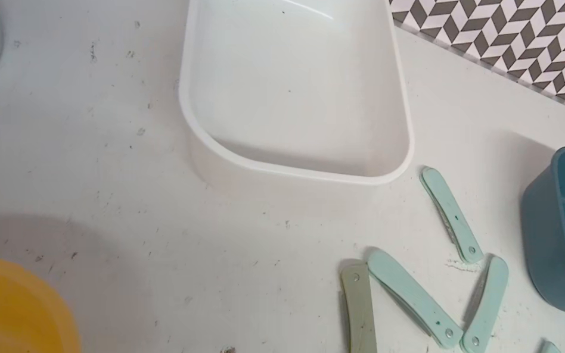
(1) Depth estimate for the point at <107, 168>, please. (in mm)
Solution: 312 millimeters.
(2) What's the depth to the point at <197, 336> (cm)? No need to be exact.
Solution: 27 centimeters.
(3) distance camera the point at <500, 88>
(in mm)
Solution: 481 millimeters.
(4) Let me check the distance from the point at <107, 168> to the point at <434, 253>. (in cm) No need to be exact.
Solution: 26 centimeters.
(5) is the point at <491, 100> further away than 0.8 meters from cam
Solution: No.
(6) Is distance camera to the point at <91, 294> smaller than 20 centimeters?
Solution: No.
